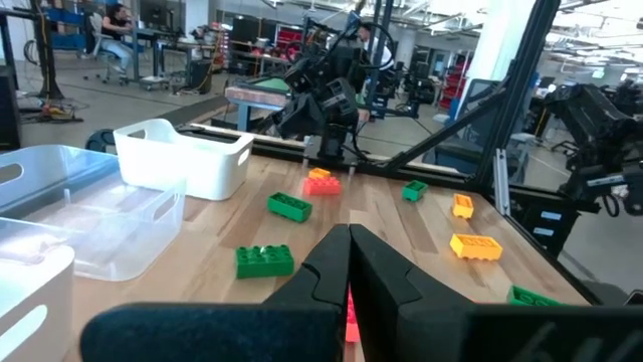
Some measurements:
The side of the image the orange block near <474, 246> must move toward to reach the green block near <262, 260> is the left.
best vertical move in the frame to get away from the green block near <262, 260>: up
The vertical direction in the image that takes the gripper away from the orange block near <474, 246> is up.
